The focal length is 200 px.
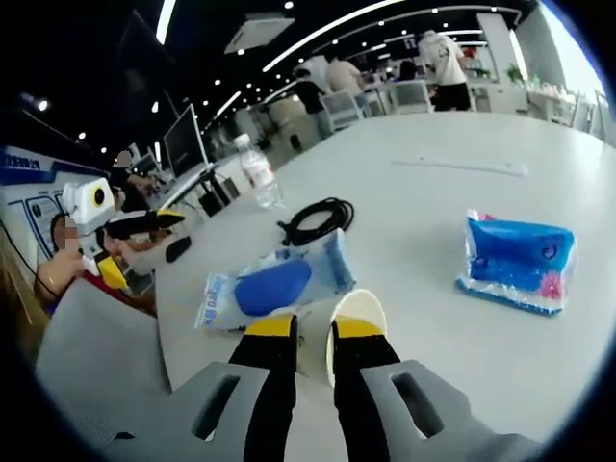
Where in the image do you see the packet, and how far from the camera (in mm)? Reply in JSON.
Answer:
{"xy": [274, 285], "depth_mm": 238}

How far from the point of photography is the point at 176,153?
69.4 cm

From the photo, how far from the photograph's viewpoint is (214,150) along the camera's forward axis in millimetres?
4612

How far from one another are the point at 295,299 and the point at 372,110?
3.60 m

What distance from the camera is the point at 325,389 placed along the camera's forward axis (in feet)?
0.42

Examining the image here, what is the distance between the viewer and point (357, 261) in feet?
0.77

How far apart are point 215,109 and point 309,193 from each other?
5414 mm

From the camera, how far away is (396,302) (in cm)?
17.0

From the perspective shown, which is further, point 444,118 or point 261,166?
point 444,118

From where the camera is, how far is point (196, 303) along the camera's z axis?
27.9 centimetres

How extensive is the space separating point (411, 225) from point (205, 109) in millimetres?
5672

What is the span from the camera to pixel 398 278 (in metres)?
0.19

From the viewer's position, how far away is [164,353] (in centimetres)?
20.5

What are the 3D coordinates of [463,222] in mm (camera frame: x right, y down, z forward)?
(188, -5, 204)

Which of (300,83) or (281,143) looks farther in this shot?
(281,143)

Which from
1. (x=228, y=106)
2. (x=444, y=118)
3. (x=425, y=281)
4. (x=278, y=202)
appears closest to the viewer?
(x=425, y=281)

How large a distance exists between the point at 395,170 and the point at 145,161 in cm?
491.4

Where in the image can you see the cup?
(358, 303)

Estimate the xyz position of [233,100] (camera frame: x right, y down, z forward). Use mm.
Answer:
(-2049, -3298, 4297)
